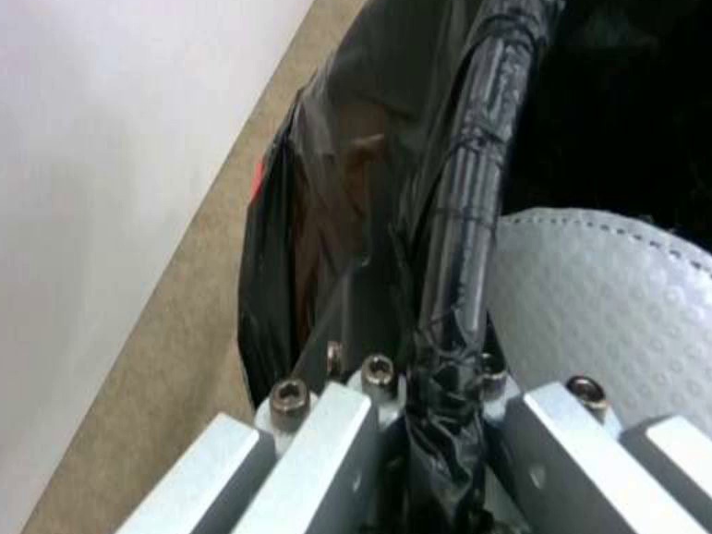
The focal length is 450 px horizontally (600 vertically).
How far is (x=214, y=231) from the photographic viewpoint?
67.2cm

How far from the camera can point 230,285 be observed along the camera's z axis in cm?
63.2

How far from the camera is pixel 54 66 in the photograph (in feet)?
1.079

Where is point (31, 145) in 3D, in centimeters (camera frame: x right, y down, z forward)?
(-23.4, -6.6, 32.7)

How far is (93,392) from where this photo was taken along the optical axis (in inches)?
19.27

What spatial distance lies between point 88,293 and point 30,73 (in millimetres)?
179

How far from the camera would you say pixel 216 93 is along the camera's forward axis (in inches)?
24.50

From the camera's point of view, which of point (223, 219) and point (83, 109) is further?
point (223, 219)

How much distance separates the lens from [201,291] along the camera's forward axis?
2.044 ft

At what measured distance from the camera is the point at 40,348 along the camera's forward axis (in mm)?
389

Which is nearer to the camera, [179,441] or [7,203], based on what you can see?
[7,203]

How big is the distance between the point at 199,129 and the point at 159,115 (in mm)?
106

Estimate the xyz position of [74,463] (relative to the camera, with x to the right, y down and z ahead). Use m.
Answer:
(-0.306, 0.160, 0.496)

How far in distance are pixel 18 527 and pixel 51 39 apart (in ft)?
1.083

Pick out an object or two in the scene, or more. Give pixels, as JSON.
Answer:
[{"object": "black bag", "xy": [455, 233]}]

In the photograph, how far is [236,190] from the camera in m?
0.716

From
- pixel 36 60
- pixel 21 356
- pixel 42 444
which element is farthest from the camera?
pixel 42 444

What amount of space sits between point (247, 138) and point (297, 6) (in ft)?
0.867
